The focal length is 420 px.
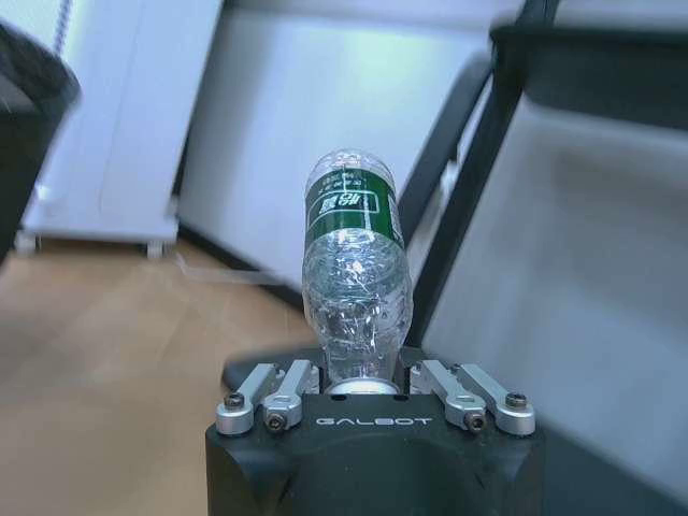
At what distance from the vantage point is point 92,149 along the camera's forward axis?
83.9cm

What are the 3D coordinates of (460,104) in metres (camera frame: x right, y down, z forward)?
(0.165, -0.210, 0.563)

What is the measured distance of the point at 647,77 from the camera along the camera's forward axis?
0.462 meters

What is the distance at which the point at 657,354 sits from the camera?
0.638 meters

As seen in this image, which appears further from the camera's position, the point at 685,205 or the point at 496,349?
the point at 496,349

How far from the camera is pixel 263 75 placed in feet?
3.695

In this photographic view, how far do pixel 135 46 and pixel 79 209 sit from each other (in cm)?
34.6

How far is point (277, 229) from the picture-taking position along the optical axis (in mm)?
1087

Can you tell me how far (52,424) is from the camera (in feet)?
1.511

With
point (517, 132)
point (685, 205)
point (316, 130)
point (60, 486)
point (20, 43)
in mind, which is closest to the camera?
point (60, 486)

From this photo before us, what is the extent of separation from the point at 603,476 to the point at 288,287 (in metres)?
0.721

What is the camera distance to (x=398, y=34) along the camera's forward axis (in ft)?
2.957

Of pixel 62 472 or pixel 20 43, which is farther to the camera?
pixel 20 43

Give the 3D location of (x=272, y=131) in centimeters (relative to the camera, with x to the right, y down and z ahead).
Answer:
(-17.2, -34.0, 110.5)

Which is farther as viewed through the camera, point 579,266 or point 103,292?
point 103,292

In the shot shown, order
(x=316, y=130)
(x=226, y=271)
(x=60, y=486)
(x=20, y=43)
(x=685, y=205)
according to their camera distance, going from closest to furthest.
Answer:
(x=60, y=486), (x=20, y=43), (x=685, y=205), (x=316, y=130), (x=226, y=271)

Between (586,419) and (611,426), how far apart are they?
0.114 ft

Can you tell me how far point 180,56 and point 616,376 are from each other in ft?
3.393

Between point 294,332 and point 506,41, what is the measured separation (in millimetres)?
669

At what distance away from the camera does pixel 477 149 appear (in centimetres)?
66.8

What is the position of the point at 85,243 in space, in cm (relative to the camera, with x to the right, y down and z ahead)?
(-60.4, -4.2, 100.0)

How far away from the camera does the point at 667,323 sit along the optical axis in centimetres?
63.2

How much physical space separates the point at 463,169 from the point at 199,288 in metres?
0.638
